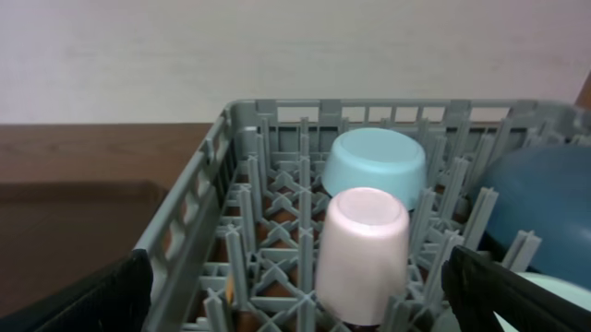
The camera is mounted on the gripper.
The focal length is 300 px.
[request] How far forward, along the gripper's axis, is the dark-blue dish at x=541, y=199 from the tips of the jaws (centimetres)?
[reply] 13.7
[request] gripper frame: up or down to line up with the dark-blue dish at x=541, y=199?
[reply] down
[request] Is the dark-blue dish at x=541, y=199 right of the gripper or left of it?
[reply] right
